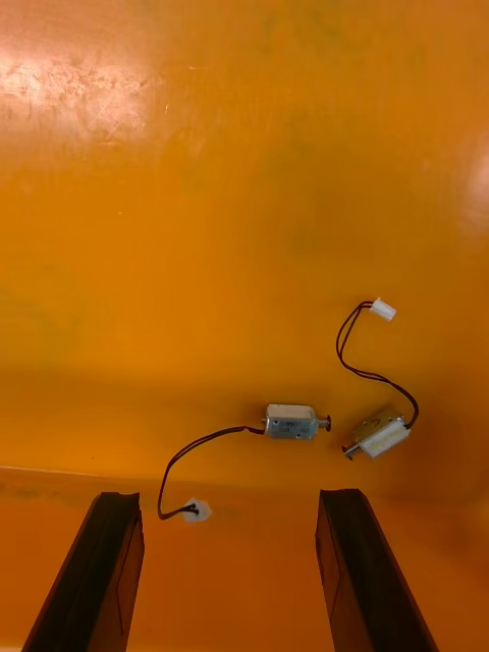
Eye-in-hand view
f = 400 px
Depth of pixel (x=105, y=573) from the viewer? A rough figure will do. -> Approx. 8 centimetres
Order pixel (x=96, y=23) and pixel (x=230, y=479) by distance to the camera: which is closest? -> Pixel (x=96, y=23)
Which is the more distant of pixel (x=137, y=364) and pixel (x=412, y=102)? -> Pixel (x=137, y=364)
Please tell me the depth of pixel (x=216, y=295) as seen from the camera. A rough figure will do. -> Approx. 15 centimetres
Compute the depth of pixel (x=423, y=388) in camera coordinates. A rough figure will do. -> Approx. 17 centimetres
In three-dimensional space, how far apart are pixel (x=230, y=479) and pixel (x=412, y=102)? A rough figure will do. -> Approx. 16 centimetres
